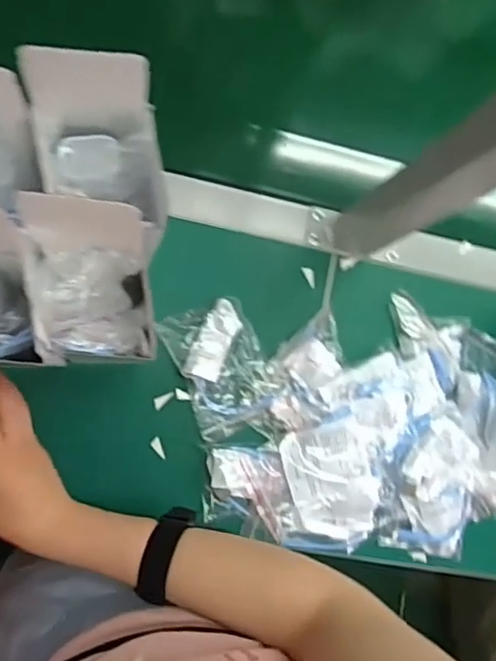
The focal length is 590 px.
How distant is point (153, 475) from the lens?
551 millimetres

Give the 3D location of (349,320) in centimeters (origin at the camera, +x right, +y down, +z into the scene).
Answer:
(10.0, -0.9, 59.7)

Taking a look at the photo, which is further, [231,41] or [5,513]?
[231,41]

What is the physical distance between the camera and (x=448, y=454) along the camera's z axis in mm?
583

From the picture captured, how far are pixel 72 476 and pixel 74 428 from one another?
1.81 inches

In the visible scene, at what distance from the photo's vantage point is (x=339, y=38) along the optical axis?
2.782ft

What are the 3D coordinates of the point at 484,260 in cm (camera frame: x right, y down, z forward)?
(24.5, -7.1, 63.1)

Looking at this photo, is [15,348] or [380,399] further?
[380,399]

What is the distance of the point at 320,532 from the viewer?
564mm

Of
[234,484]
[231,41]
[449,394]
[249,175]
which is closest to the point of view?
[234,484]

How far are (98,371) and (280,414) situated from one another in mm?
180

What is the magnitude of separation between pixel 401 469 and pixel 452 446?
0.190ft

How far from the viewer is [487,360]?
0.622 meters

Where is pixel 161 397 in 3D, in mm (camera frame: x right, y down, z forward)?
(-84, 65, 559)

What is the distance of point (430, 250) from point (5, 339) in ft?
1.466

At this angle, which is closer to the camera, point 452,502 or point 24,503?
point 24,503

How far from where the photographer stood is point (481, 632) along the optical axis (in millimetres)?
1183

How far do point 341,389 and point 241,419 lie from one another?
0.100 meters

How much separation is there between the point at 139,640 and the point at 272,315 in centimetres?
34.5

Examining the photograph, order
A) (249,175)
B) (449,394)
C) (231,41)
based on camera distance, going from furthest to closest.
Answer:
(249,175), (231,41), (449,394)

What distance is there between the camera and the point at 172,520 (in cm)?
42.4

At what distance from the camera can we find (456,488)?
0.576 meters

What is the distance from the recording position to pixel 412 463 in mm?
573
